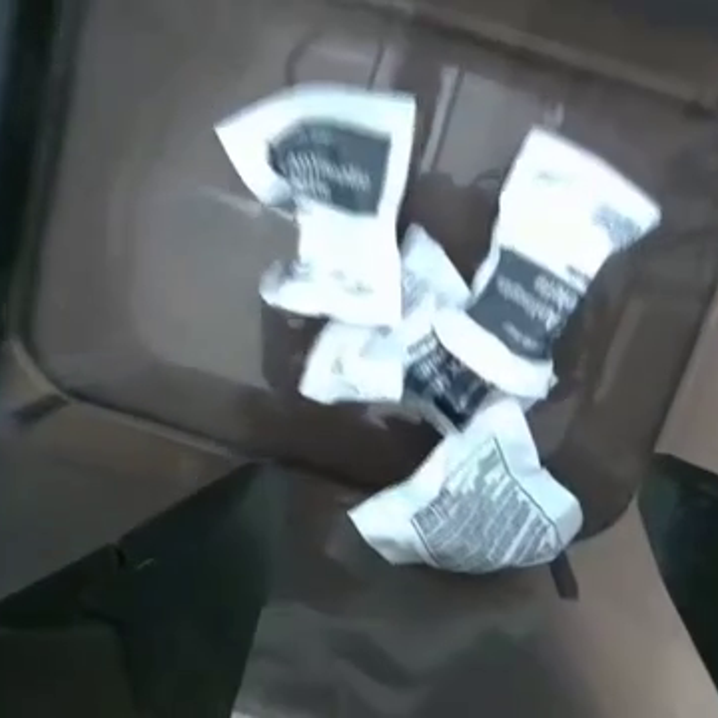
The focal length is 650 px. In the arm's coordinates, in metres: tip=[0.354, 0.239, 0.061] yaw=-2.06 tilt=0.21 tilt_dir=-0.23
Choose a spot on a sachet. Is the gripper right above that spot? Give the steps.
Sachet: at (463, 497)
Spot straight below the gripper: (447, 415)
Offset right in the picture ≈ 0.003 m
Offset up in the picture ≈ -0.016 m
Picture right, in the arm's axes = (cos(yaw), sin(yaw)) = (cos(-2.06), sin(-2.06)) = (-0.470, -0.883)
Picture up, in the arm's axes = (-sin(yaw), cos(yaw)) = (0.883, -0.470)
Move = offset right × picture right + offset up × picture up = 0.003 × (-0.470, -0.883) + (-0.016) × (0.883, -0.470) = (-0.016, 0.005) m
Target = tip + move = (0.354, 0.239) + (-0.016, 0.005) = (0.338, 0.244) m
Length of the move = √((-0.016)² + 0.005²) = 0.017 m
Lined up (within 0.02 m)? 0.017 < 0.02, so yes
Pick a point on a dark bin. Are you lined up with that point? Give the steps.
Dark bin: at (689, 220)
Spot straight below the gripper: (447, 415)
Offset right in the picture ≈ 0.058 m
Offset up in the picture ≈ 0.046 m
Picture right, in the arm's axes = (cos(yaw), sin(yaw)) = (cos(-2.06), sin(-2.06)) = (-0.470, -0.883)
Picture up, in the arm's axes = (-sin(yaw), cos(yaw)) = (0.883, -0.470)
Move = offset right × picture right + offset up × picture up = 0.058 × (-0.470, -0.883) + 0.046 × (0.883, -0.470) = (0.013, -0.073) m
Target = tip + move = (0.354, 0.239) + (0.013, -0.073) = (0.367, 0.166) m
Length of the move = √(0.013² + (-0.073)²) = 0.074 m
Lined up (within 0.02 m)? 0.074 ≥ 0.02, so no
